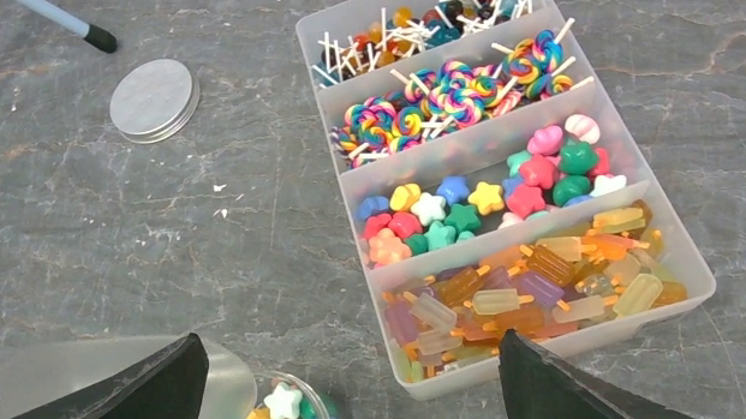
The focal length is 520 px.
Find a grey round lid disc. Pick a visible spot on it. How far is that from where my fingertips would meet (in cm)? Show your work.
Where the fingertips would meet: pixel (351, 346), depth ≈ 15.0 cm
Grey round lid disc: pixel (155, 94), depth ≈ 46.0 cm
Ahead = object depth - fingertip depth = 46.0 - 15.0 = 31.0 cm
Right of the fingertips ≈ -17.8 cm
Down from the fingertips ≈ -18.9 cm
Total distance = √(ahead² + right² + down²) = √(31.0² + (-17.8)² + (-18.9)²) = 40.4 cm
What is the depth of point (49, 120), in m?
0.497
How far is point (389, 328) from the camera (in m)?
0.310
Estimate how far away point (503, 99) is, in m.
0.355
